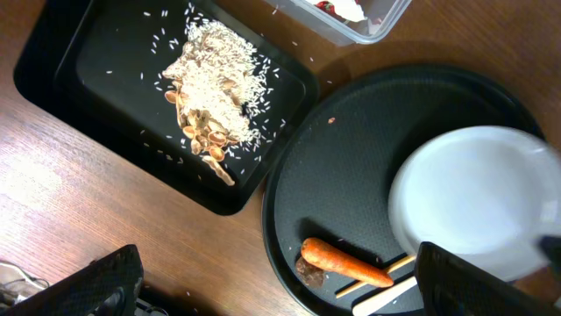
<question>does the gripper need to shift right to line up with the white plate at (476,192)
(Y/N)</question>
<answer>Y</answer>
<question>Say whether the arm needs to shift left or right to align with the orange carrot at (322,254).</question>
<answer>right</answer>
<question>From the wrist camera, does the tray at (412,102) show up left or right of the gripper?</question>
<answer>right</answer>
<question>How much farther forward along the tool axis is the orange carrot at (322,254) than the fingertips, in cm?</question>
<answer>approx. 19.5 centimeters</answer>
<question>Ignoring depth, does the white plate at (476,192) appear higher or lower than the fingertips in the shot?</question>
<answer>higher</answer>
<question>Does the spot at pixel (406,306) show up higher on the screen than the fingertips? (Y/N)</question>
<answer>N</answer>
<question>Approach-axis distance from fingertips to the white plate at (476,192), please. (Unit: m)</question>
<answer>approx. 0.229 meters</answer>
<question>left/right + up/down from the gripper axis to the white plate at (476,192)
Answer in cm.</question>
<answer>right 24.4 centimeters / down 12.2 centimeters</answer>
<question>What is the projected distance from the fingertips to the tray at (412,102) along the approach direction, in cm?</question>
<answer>approx. 26.2 centimeters</answer>
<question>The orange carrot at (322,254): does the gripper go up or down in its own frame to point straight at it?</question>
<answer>down</answer>
